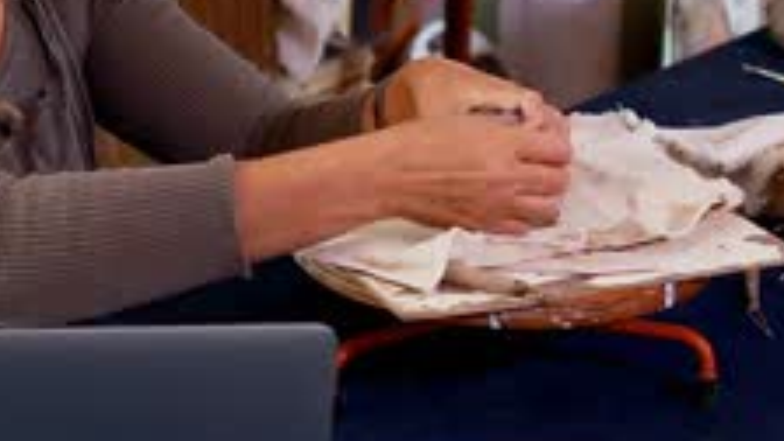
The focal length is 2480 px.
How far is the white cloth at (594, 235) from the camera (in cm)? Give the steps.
Edges: (297, 261), (738, 189)
Actual size ≈ 34.1 cm
Size in the image = √((738 - 297)² + (261 - 189)²) = 447 px
Depth = focal length · actual size / size in the image = 2480 · 34.1 / 447 = 189.2 cm
